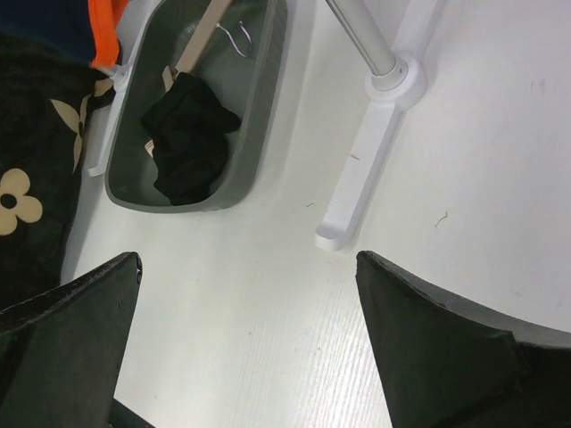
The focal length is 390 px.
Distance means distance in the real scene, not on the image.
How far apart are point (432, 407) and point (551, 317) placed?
0.896 feet

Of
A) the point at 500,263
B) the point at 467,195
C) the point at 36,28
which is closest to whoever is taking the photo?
the point at 36,28

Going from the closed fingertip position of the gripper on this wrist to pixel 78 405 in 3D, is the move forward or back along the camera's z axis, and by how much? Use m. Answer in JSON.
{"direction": "back", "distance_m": 0.056}

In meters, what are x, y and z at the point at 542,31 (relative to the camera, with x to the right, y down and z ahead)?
(0.226, -0.162, 0.363)

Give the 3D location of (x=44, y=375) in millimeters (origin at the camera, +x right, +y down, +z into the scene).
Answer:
(-51, 34, 77)

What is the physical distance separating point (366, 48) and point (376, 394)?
30.8 cm

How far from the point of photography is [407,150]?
39.6 cm

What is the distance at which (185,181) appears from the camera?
494 mm

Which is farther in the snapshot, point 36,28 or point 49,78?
point 49,78

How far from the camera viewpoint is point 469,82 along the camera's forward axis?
0.383 metres

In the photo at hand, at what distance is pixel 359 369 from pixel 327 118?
27.2 centimetres

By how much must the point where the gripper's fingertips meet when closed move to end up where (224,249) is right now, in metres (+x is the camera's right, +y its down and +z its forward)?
(-0.062, 0.027, 0.334)

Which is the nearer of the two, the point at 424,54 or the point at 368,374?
the point at 368,374

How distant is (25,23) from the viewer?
0.231 meters

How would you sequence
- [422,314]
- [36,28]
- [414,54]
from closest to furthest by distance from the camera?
[422,314]
[36,28]
[414,54]

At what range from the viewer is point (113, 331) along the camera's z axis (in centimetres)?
11.7

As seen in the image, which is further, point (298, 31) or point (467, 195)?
point (298, 31)

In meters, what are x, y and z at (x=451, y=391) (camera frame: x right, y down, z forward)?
(0.034, 0.037, 0.083)

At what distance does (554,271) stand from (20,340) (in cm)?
35.4

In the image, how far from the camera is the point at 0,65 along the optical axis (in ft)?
1.737

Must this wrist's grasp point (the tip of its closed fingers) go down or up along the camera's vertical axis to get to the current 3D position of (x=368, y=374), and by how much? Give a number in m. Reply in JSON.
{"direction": "down", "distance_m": 0.129}

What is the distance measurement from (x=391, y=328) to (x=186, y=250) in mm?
431

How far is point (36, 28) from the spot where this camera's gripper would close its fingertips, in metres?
0.219

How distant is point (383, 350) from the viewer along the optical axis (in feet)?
0.406

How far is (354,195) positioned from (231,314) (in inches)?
7.86

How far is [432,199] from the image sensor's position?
1.220 ft

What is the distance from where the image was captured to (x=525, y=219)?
33.1cm
